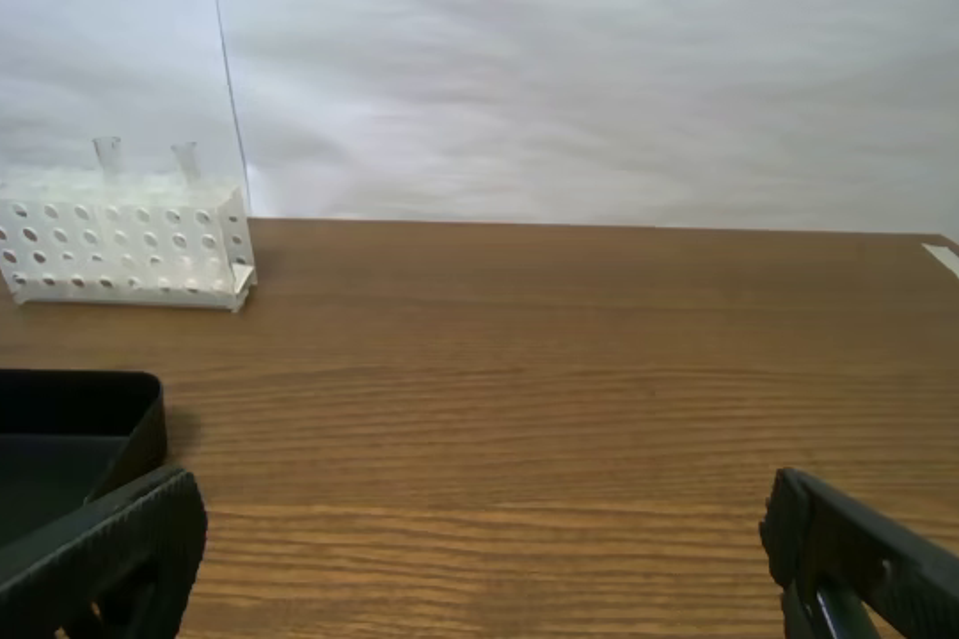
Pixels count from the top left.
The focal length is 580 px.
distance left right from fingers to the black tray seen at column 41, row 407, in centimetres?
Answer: Close to 26.0 centimetres to the left.
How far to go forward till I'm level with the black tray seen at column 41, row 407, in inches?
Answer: Roughly 6.3 inches.
